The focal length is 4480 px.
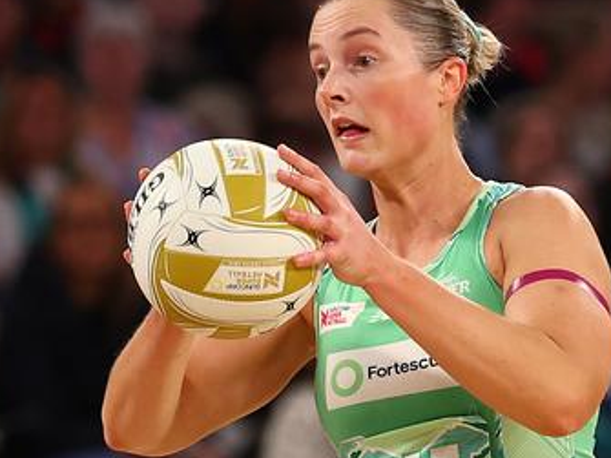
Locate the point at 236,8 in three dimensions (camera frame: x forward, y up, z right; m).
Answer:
(20.10, 0.99, -0.31)

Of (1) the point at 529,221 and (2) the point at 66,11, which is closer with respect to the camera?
(1) the point at 529,221

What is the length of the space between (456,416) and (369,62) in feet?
1.89

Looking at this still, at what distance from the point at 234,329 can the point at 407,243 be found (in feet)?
1.90

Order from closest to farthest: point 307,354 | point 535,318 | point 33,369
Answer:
point 535,318 → point 307,354 → point 33,369

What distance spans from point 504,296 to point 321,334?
1.37ft

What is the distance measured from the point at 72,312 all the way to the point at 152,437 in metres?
8.08

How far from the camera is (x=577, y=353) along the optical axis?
642cm

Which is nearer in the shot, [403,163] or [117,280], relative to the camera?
[403,163]

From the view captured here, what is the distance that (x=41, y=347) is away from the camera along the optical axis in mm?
15321

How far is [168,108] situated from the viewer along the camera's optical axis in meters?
18.8

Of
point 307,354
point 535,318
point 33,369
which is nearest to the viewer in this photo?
point 535,318

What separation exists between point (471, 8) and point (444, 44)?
13438mm

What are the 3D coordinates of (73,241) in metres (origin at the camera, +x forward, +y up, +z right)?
(15.43, -0.04, -0.80)

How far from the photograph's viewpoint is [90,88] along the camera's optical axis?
59.8ft

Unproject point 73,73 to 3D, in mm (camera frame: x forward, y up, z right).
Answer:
(19130, 661, -988)

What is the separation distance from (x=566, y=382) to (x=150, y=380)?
108 cm

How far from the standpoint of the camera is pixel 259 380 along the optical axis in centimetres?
758

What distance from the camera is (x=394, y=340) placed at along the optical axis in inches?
270

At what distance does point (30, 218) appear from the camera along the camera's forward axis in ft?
55.3

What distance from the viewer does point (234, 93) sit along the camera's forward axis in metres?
19.2

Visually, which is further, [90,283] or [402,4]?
[90,283]

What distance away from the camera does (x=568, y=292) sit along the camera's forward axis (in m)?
6.55
